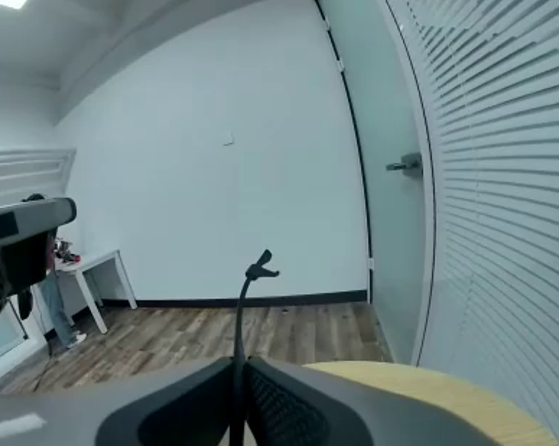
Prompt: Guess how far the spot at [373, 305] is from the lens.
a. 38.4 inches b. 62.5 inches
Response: b

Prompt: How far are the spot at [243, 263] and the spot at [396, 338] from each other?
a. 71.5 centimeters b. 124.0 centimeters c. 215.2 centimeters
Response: b

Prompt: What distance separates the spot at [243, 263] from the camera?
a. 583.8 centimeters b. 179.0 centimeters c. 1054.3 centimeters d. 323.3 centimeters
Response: b

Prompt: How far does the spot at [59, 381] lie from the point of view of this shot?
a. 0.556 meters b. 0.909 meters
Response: b

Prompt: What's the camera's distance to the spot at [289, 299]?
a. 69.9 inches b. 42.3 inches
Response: a

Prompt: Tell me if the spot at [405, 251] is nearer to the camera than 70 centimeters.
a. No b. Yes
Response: a

